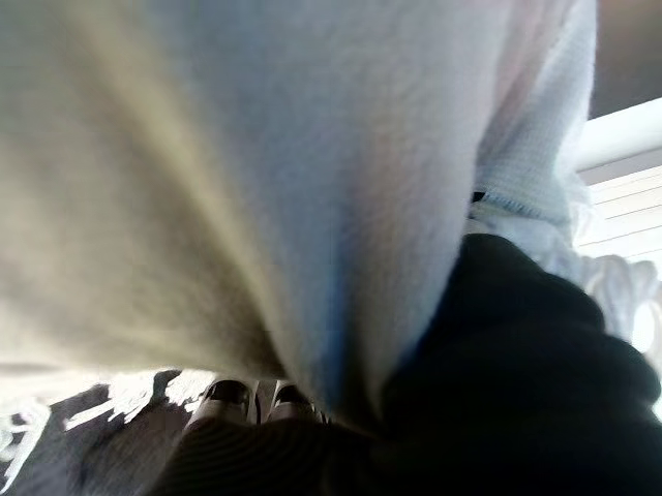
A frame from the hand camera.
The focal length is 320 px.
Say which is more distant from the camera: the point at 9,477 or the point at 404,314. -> The point at 9,477.
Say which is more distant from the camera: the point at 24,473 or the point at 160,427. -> The point at 160,427.
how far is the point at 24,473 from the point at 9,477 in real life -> Approximately 1.2 centimetres.
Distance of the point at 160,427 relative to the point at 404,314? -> Approximately 42.0 centimetres.
